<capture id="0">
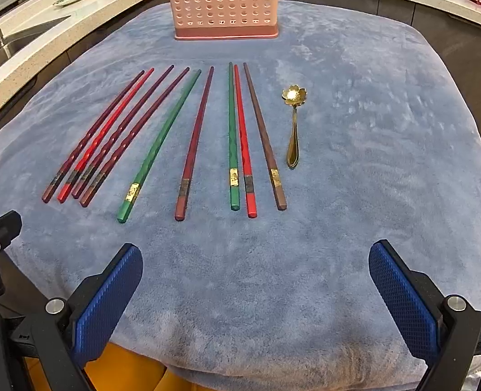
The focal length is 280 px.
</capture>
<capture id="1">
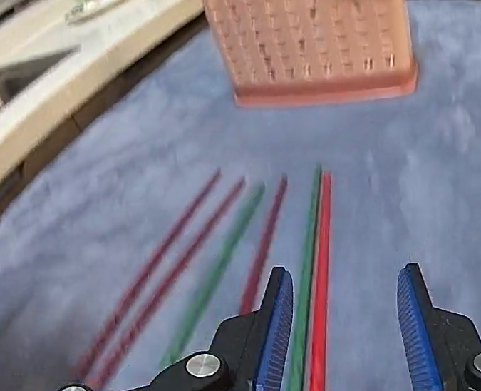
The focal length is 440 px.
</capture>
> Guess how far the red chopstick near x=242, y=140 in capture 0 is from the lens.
Roughly 27.0 centimetres from the viewpoint.
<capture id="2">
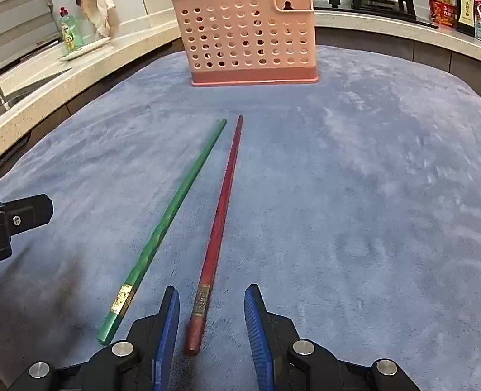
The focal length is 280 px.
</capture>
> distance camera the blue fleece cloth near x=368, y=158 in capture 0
The depth is 25.1 centimetres.
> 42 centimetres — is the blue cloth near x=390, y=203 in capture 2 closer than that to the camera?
yes
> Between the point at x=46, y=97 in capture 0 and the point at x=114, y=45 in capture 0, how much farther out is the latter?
I'd say 8.6 centimetres.
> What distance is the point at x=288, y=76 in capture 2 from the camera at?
The depth is 36.1 centimetres.
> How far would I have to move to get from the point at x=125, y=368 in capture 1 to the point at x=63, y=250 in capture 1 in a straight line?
Somewhere around 15.0 centimetres.
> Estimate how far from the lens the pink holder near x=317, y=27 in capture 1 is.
Roughly 35.8 centimetres.
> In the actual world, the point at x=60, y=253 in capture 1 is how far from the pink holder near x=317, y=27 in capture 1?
approx 29.8 centimetres
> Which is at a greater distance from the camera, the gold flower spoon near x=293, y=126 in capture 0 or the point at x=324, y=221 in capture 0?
I think the gold flower spoon near x=293, y=126 in capture 0.
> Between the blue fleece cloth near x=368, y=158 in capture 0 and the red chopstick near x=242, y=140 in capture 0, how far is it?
Close to 12.6 centimetres.
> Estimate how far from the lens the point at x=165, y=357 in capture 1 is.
It's roughly 25.6 centimetres from the lens.
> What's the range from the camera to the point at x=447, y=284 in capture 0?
Around 17.3 centimetres.
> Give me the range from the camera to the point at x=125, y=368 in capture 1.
It's about 26.2 centimetres away.
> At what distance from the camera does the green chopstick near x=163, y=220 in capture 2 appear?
Looks like 19.1 centimetres.
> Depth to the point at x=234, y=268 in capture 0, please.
Its depth is about 20.0 centimetres.
